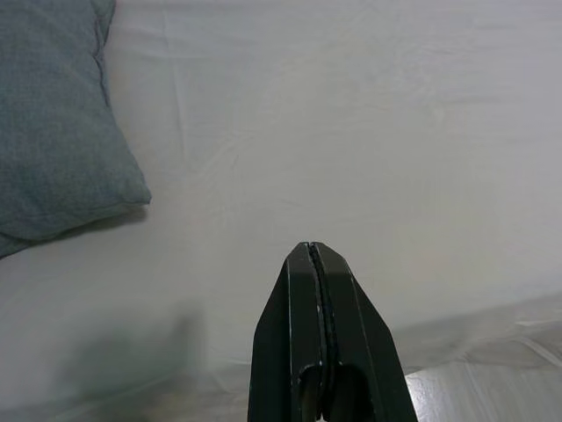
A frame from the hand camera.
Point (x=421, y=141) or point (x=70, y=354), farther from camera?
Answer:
point (x=421, y=141)
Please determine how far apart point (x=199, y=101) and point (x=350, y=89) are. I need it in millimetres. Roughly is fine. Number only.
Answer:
171
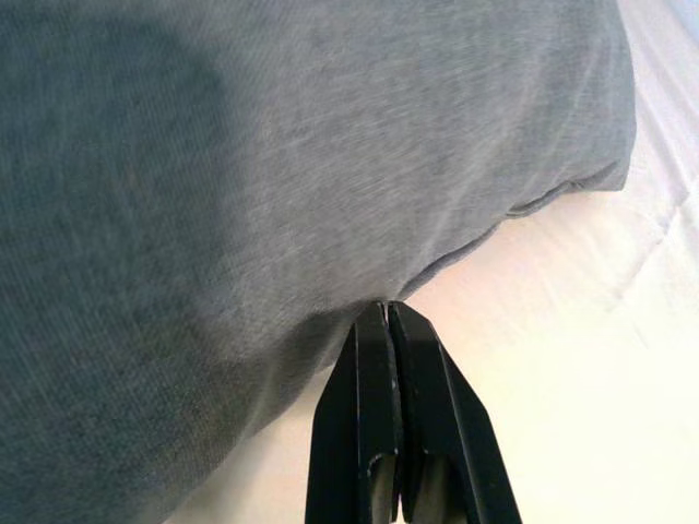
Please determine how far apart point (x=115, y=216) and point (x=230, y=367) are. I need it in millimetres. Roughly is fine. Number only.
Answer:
32
